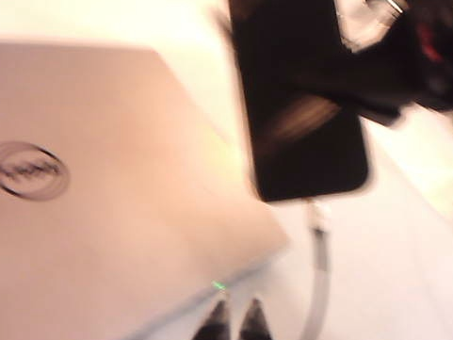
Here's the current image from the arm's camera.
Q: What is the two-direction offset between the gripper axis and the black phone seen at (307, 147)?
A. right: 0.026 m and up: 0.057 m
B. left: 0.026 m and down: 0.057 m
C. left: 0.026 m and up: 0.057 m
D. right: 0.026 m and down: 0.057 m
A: D
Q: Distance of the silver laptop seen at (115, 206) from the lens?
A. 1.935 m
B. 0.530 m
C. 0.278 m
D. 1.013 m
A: C
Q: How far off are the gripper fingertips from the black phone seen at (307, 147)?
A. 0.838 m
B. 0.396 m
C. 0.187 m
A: C
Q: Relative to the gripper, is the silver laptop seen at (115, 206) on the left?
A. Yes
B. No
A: A
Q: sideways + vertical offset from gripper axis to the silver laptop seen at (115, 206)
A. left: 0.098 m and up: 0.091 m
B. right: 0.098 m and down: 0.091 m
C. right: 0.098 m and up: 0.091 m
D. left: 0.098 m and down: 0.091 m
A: D
